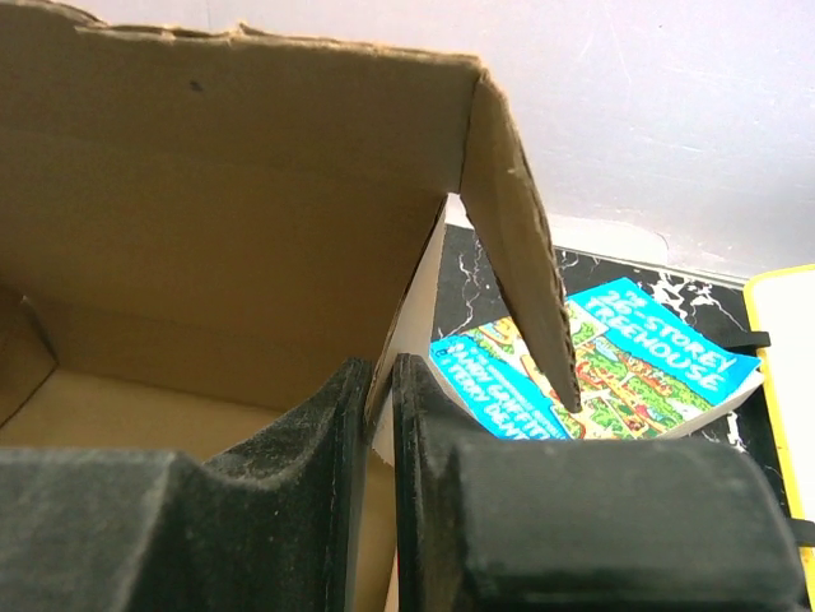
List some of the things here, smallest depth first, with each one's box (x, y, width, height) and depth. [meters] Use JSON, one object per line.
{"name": "blue paperback book", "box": [430, 278, 332, 161], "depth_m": 0.341}
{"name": "yellow-edged whiteboard", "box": [744, 265, 71, 344], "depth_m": 0.386}

